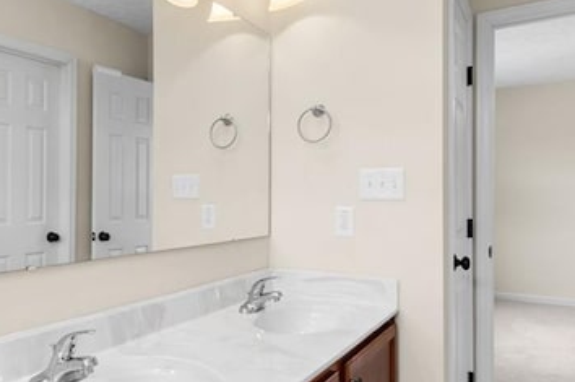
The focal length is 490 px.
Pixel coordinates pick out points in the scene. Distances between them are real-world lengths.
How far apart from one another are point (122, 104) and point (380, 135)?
1.03m

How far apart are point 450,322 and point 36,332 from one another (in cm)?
156

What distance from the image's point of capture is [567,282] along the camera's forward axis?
600 cm

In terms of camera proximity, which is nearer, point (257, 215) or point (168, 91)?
point (168, 91)

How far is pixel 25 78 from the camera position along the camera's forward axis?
111 centimetres

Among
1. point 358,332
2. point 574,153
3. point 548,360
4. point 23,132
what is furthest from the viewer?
point 574,153

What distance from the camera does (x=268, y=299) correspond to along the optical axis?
188 cm

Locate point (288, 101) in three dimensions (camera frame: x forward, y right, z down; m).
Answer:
(2.19, -0.01, -0.39)

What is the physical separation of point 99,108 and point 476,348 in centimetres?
227

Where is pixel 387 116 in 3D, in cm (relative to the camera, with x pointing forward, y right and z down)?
(200, 37, -28)

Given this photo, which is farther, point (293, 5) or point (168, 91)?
point (293, 5)

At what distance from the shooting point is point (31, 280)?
1.10 meters

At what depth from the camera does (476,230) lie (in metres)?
2.71

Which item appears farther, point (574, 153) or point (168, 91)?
point (574, 153)

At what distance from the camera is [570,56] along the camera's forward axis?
16.1 ft

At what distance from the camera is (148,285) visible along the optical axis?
1489 mm

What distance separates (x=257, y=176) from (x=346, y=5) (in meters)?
0.77

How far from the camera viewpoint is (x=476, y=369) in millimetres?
2694

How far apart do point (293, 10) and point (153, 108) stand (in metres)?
0.94

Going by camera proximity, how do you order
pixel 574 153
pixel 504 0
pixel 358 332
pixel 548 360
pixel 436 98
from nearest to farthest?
pixel 358 332 < pixel 436 98 < pixel 504 0 < pixel 548 360 < pixel 574 153

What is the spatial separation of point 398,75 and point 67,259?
140 centimetres

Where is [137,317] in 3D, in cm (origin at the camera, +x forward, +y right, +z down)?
(140, -45, 38)

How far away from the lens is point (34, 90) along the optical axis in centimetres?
113
